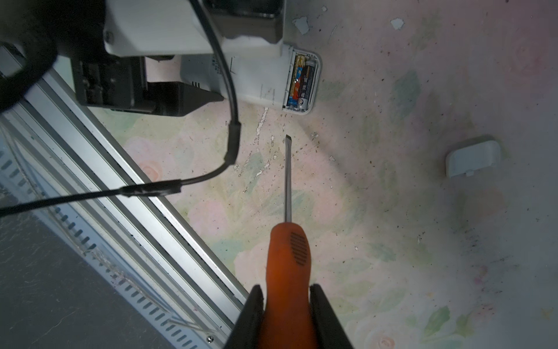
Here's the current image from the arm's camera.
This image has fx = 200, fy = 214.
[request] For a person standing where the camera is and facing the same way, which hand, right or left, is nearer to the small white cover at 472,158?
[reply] right
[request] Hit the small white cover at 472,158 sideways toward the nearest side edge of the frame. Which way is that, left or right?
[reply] right
